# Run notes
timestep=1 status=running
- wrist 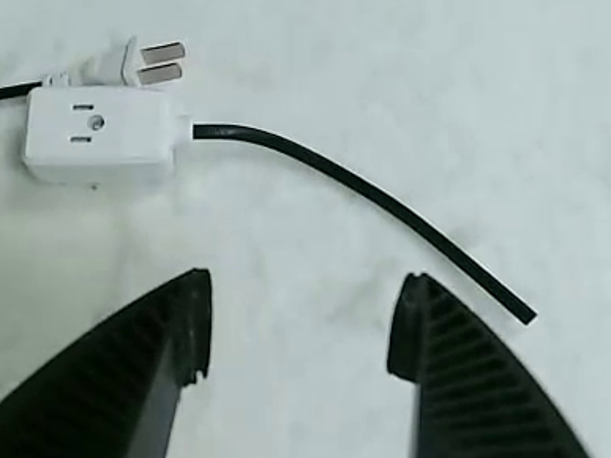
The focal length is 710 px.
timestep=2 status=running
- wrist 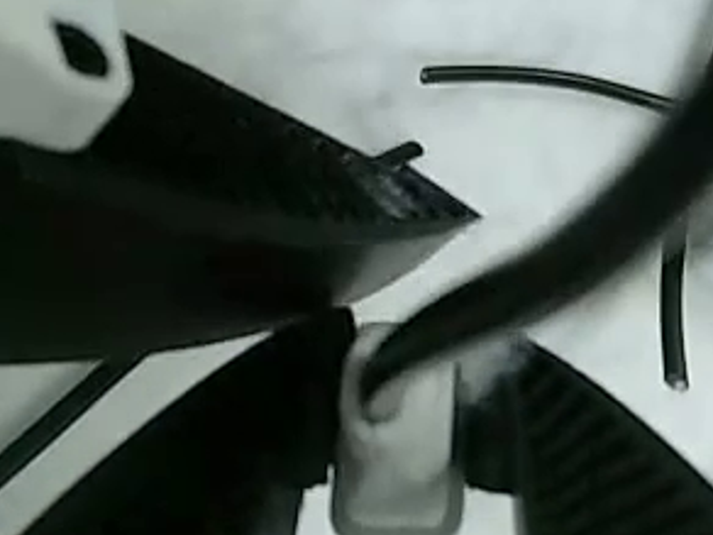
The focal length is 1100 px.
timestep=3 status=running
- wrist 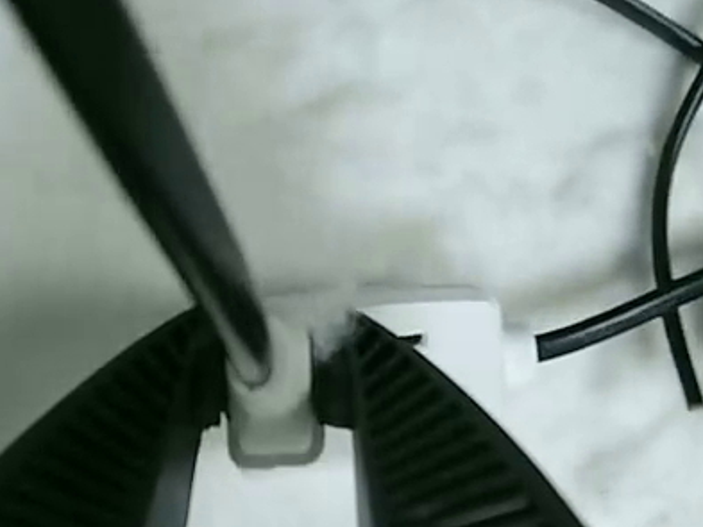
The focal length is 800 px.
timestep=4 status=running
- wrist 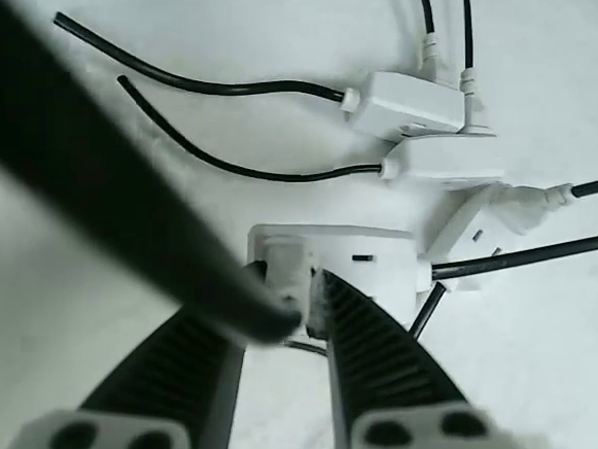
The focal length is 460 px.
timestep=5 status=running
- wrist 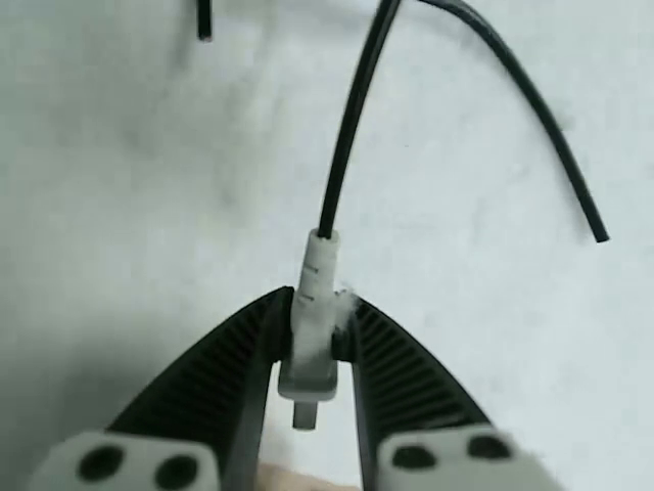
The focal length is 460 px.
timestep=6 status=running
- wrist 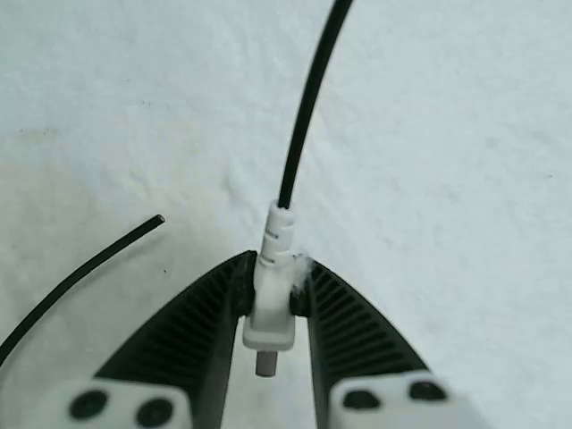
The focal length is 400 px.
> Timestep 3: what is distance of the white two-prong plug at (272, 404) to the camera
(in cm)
12.1 cm.
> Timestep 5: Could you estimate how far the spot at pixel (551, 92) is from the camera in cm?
17.9 cm.
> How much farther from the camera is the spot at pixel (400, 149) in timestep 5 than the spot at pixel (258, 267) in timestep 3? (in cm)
2.8 cm.
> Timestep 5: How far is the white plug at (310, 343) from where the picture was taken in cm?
12.4 cm.
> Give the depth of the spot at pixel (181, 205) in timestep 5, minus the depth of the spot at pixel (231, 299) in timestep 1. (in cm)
-4.8 cm.
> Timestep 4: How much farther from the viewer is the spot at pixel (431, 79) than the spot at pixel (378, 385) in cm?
12.4 cm.
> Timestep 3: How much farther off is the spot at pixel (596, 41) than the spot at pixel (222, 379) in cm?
4.5 cm.
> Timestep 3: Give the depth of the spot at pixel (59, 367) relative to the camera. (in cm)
14.6 cm.
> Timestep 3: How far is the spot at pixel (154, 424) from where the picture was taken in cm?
10.4 cm.
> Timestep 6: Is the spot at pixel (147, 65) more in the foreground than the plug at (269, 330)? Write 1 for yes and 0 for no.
0
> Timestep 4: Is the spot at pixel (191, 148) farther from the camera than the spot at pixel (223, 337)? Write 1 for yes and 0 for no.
1
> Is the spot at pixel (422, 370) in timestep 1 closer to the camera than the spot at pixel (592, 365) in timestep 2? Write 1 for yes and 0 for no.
1
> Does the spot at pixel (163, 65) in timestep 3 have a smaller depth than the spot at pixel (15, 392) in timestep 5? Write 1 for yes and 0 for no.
1
